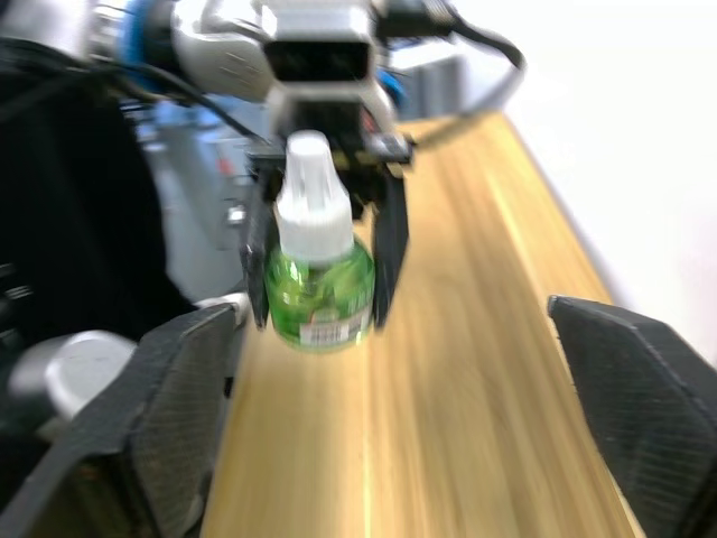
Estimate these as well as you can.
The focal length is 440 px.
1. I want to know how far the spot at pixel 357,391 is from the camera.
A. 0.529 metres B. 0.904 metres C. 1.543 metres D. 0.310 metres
D
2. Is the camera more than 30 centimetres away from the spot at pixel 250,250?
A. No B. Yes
A
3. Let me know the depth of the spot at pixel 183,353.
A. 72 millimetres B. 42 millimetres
A
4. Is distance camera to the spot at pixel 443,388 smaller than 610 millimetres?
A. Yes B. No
A
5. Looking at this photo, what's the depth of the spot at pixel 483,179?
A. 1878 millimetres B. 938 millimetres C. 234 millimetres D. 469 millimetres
D
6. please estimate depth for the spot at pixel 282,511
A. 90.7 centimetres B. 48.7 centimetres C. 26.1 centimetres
C
